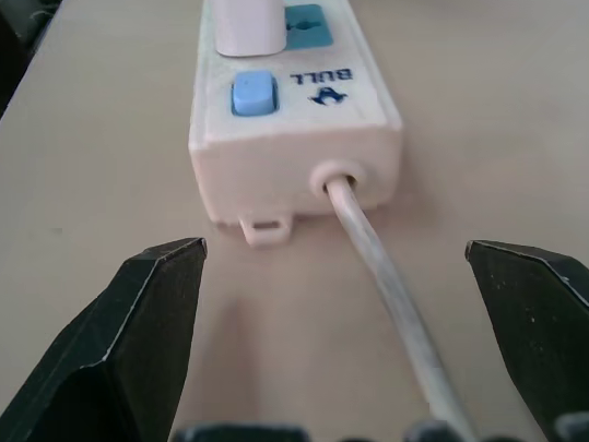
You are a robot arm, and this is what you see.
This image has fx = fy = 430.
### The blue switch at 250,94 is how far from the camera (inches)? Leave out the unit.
5

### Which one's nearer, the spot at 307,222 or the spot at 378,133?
spot at 378,133

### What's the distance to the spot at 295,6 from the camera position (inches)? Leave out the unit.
6

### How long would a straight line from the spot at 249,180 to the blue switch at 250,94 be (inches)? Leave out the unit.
1

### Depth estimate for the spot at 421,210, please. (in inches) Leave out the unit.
5

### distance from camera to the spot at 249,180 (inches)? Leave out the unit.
5

